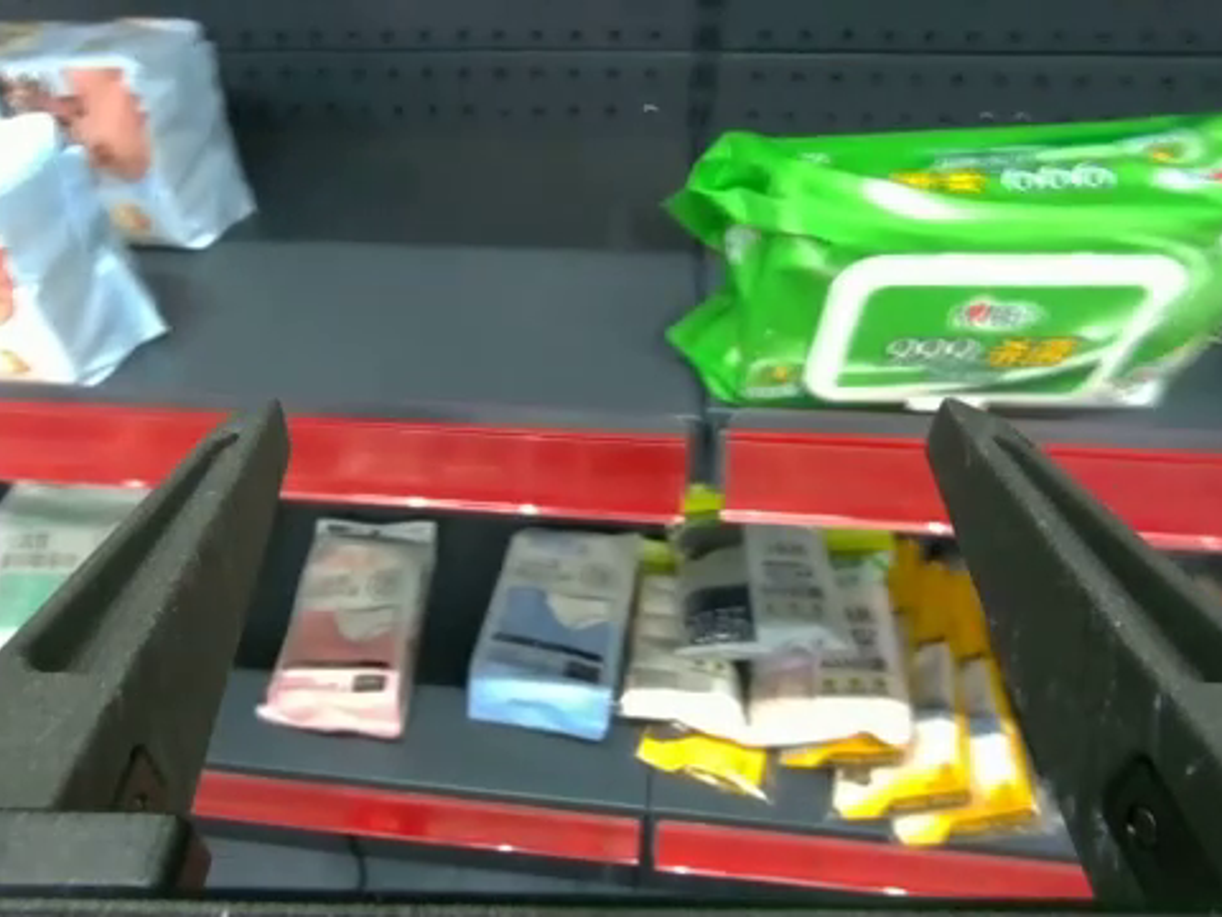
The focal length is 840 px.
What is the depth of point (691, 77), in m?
0.54
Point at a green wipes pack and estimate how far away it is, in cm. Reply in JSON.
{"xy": [996, 266], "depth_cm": 27.3}
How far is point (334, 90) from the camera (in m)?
0.57
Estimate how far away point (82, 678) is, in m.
0.08
